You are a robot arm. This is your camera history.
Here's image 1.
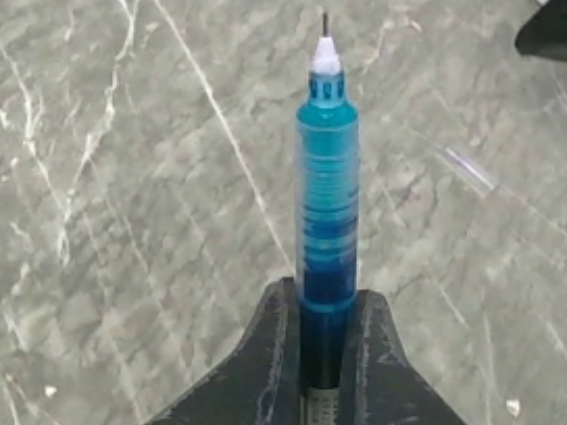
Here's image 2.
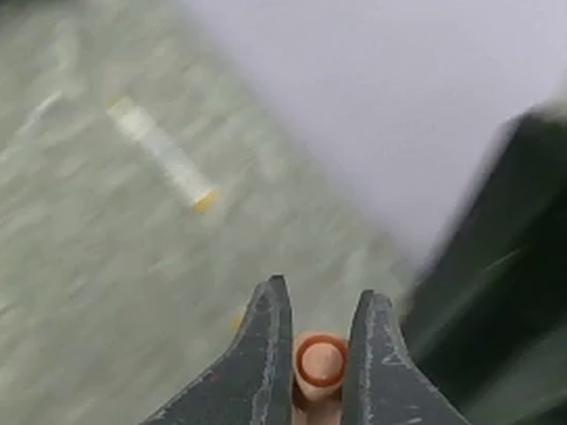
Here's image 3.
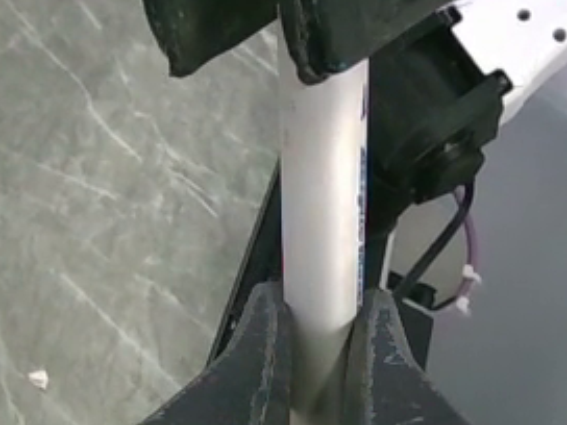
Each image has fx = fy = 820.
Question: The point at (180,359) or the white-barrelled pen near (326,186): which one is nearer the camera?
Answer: the white-barrelled pen near (326,186)

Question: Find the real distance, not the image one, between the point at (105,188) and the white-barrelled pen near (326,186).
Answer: 37.0 cm

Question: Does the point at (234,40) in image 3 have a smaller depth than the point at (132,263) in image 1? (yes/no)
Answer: yes

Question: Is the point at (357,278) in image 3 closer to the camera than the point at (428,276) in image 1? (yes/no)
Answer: yes

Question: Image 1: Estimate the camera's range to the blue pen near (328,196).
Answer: 12.0 cm

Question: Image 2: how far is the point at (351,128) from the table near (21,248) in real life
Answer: 37.5 cm

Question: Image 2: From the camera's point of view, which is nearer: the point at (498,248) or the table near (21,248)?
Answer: the point at (498,248)

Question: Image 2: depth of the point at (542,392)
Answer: 20.5 cm

